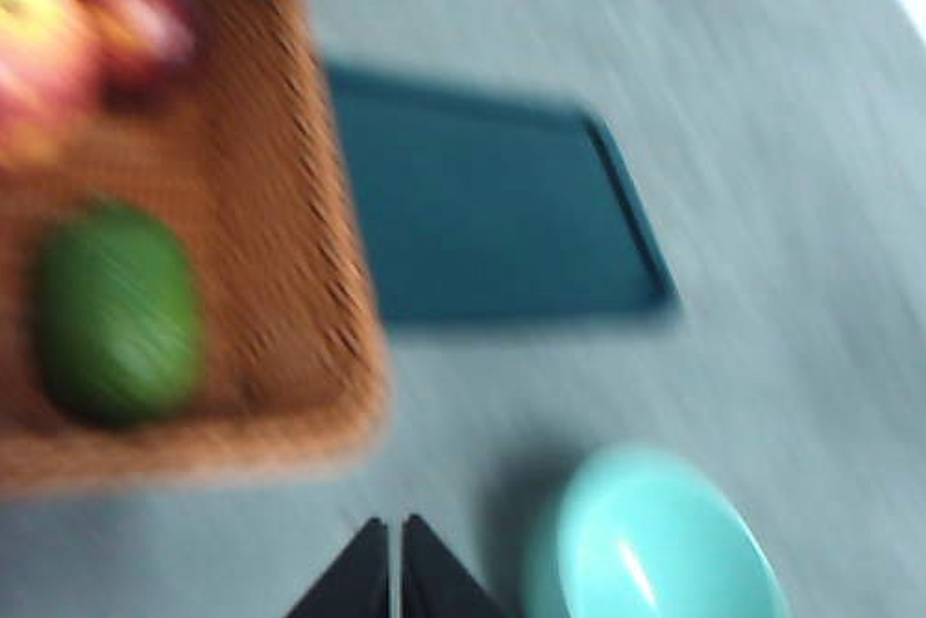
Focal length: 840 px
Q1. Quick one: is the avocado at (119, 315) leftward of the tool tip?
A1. yes

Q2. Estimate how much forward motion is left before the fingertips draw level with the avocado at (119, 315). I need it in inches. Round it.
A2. Roughly 6 in ahead of the tips.

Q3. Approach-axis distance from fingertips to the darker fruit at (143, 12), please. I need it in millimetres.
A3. About 237 mm.

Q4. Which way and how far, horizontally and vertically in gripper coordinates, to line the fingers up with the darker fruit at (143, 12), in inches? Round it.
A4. You'd move 4 in to the left and 3 in up.

